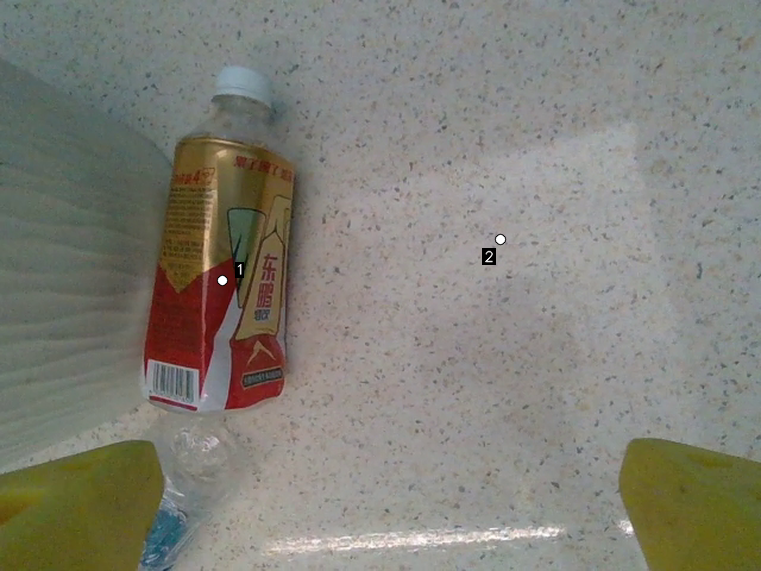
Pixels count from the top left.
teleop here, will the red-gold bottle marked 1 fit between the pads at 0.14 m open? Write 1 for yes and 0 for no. 1
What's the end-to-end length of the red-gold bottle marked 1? It's 0.178 m long.
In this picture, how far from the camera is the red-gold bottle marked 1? The camera is 0.226 m from the red-gold bottle marked 1.
